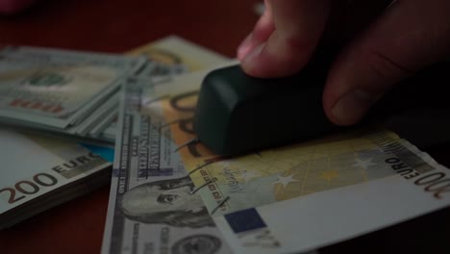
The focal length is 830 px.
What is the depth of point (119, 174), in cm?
39.4
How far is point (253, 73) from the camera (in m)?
0.391
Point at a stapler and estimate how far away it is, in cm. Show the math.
Pixel: (261, 108)
Edge pixels: (195, 121), (320, 96)
Span in the image = sqrt((320 - 195)**2 + (121 - 96)**2) = 127 px
Real span ~ 6.0 cm
Depth = focal length * real span / span in the image = 830 * 6.0 / 127 = 39.2 cm
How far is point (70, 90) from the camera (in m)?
0.490
